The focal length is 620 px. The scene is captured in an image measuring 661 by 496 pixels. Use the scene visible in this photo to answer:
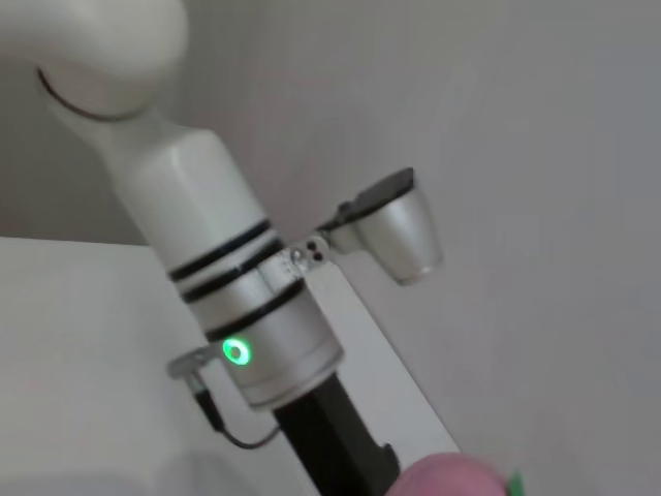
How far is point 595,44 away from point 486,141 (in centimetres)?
13.4

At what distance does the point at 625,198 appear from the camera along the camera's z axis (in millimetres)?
502

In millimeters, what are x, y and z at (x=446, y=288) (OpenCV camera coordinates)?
(118, 43, 676)

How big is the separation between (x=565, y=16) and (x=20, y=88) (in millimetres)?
849

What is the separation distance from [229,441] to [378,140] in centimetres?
40.4

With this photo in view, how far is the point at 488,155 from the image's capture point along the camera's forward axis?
2.025ft

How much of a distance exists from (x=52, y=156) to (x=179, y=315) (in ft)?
2.103

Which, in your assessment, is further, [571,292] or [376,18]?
[376,18]

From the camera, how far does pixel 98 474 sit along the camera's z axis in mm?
462

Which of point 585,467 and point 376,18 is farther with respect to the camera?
point 376,18

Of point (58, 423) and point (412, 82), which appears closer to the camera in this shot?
point (58, 423)

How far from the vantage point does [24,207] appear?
3.934 feet

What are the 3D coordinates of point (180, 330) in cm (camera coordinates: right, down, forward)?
(-15.3, 7.8, 60.9)

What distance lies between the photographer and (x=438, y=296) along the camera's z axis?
68.7 cm

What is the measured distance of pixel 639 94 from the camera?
1.598 ft

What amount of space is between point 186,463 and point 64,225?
0.886 m

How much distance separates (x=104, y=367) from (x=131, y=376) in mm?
25

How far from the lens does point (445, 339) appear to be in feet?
2.229

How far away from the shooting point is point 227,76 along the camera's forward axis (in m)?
1.102

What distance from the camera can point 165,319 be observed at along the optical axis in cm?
61.7

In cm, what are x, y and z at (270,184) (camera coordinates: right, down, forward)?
(-10.8, -10.4, 99.6)
